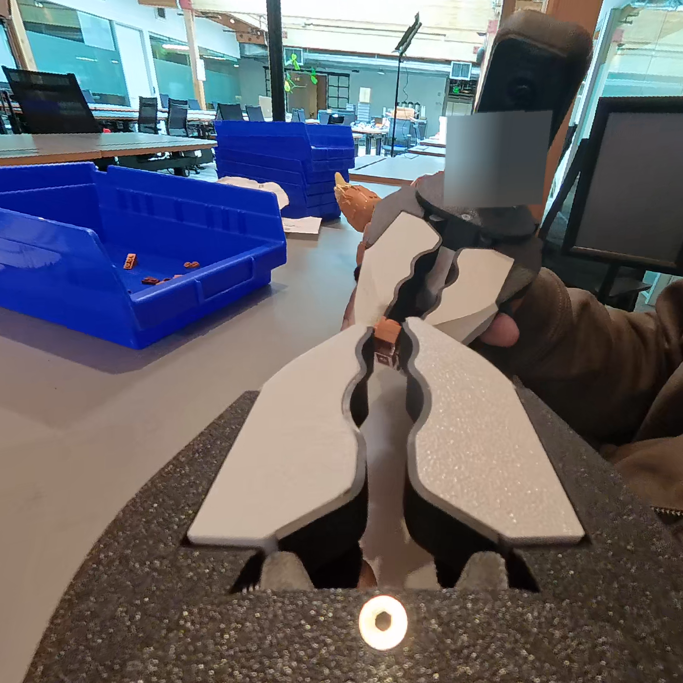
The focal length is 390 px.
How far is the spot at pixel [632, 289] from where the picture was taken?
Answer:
About 1178 mm
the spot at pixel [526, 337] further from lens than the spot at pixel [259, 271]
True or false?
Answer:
False
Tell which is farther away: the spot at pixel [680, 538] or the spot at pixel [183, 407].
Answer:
The spot at pixel [183, 407]
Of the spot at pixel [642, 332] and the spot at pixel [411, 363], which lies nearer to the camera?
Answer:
The spot at pixel [411, 363]
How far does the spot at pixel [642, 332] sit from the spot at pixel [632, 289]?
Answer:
About 1101 mm
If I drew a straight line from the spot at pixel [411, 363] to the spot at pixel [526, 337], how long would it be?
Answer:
About 251 mm
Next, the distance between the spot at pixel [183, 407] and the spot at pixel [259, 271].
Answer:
About 198 mm
